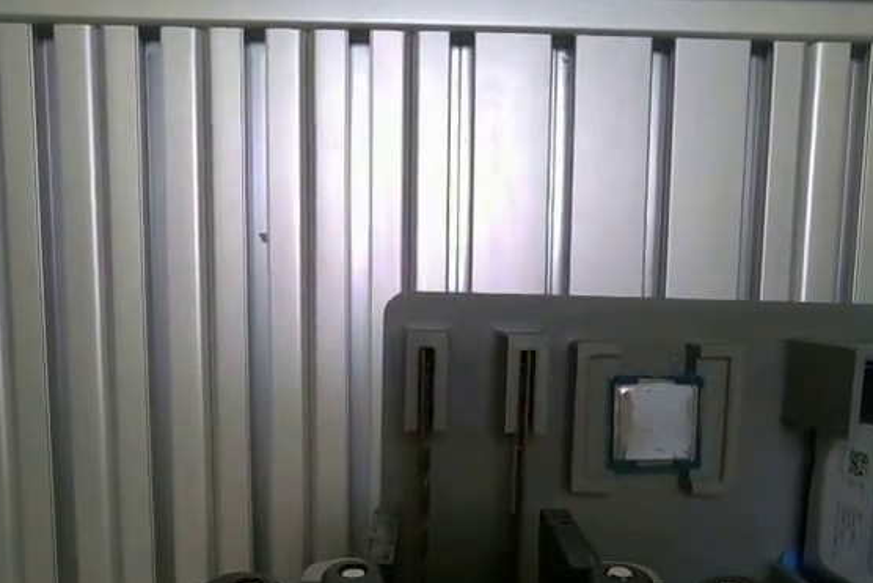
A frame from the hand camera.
Measured across, the square silver processor chip comes to 3.2 cm.
